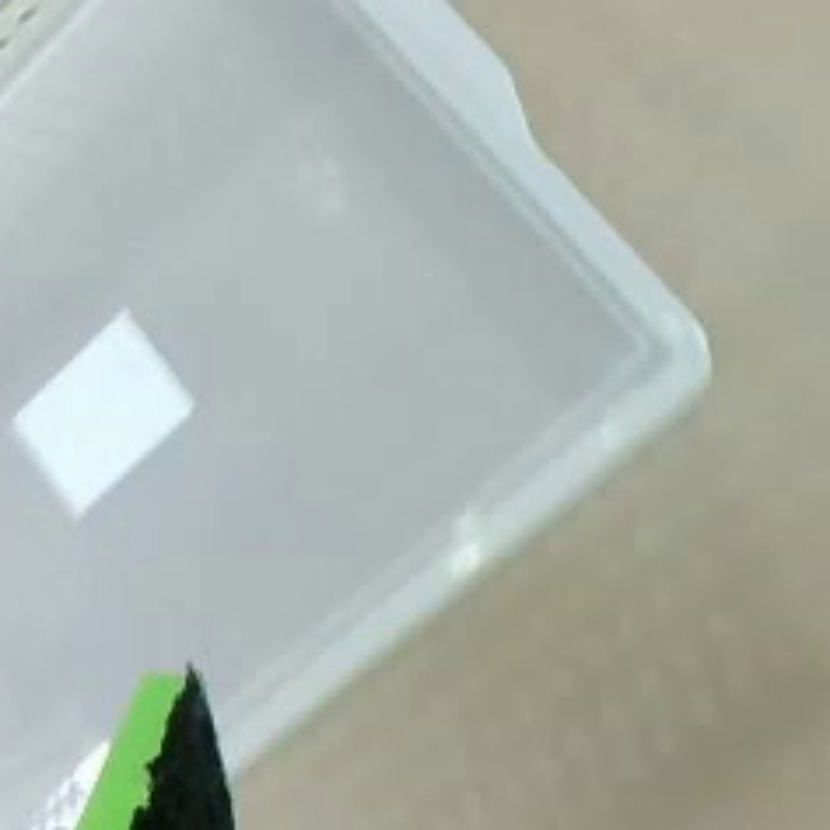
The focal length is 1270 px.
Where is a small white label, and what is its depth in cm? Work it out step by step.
Location: (113, 400)
Opposite edges: (61, 370), (141, 459)
Size in the image = sqrt((141 - 61)^2 + (459 - 370)^2) = 120 px
Physical size: about 3.3 cm
Depth = focal length * physical size / size in the image = 1270 * 3.3 / 120 = 34.9 cm
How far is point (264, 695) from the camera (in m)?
0.324
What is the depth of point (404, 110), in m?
0.325
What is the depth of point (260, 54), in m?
0.330
